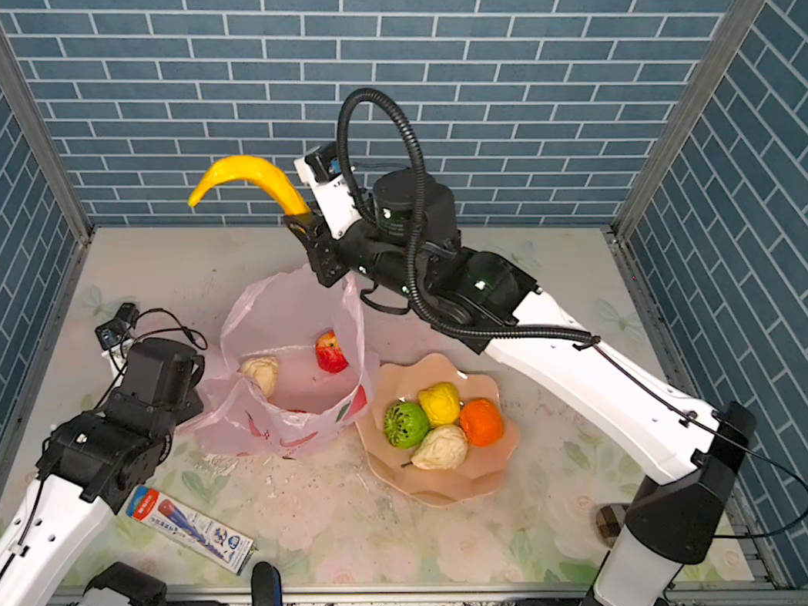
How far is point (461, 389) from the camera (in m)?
0.952
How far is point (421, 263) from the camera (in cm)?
49.5
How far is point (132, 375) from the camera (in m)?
0.555
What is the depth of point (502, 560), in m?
0.816
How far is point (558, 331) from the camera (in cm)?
48.7
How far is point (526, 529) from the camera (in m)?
0.842
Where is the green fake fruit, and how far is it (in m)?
(407, 425), 0.869 m
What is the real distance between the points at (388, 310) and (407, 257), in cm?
9.6
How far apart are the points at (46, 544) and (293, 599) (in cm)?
44.5
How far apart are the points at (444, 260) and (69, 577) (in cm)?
42.3
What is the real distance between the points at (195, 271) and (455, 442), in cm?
61.7
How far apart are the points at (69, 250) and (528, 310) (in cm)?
106.2
